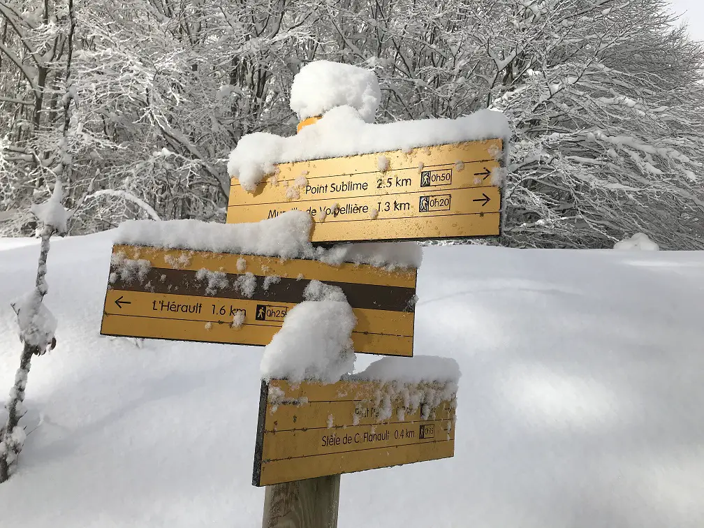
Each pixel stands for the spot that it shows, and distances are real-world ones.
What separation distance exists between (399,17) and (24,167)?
7783 millimetres

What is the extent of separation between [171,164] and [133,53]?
64.8 inches

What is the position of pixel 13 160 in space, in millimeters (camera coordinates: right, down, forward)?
(-6534, -1989, 8898)

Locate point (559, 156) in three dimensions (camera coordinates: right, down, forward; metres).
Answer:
(2.87, -1.48, 6.37)

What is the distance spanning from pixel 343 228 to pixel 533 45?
661 centimetres

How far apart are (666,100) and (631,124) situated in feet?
4.11

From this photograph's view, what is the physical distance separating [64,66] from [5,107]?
3664 millimetres

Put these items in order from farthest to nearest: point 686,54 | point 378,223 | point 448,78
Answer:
point 686,54 > point 448,78 > point 378,223

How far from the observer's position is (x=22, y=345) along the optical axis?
129 inches

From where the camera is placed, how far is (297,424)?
1.05 meters

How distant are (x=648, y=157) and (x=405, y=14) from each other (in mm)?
4077

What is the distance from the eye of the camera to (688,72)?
364 inches

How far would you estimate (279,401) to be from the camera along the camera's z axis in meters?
1.03

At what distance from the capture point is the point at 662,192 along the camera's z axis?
269 inches

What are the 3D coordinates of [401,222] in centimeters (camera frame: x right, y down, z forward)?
(12, -10, 113)

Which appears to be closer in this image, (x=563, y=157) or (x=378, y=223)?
(x=378, y=223)

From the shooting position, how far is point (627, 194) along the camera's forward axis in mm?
6484

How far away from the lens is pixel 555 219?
657 cm

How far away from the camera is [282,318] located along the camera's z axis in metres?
1.23

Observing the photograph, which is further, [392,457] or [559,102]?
[559,102]

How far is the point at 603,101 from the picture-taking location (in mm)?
6445

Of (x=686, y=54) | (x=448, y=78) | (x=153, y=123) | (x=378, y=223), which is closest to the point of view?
(x=378, y=223)

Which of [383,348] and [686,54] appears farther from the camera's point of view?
[686,54]
